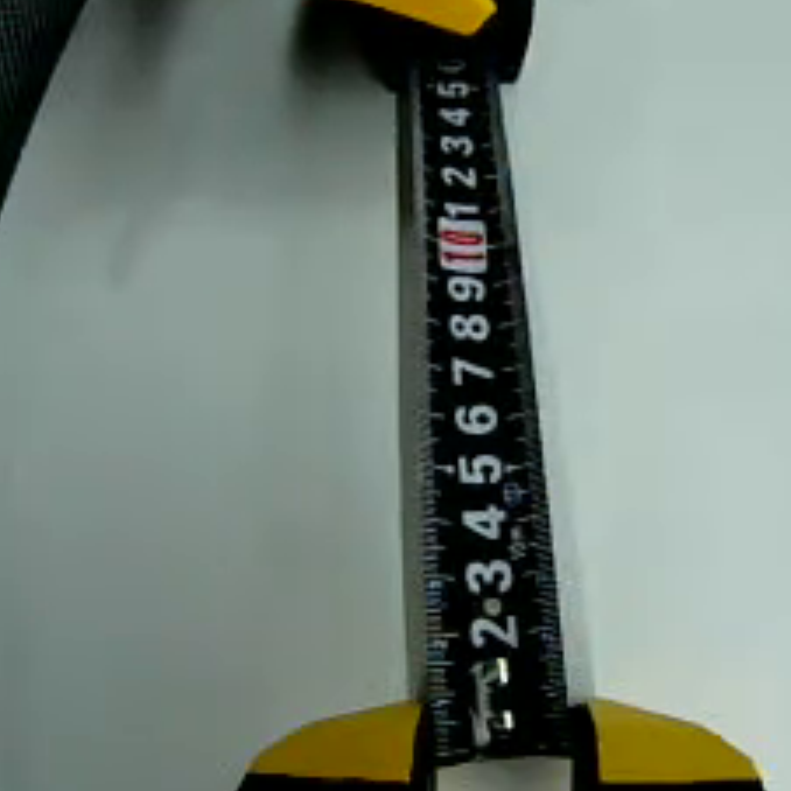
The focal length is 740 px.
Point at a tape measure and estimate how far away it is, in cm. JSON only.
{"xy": [491, 652], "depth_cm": 11.1}
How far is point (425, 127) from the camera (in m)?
0.17
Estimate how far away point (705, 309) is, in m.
0.16
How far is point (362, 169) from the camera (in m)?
0.18
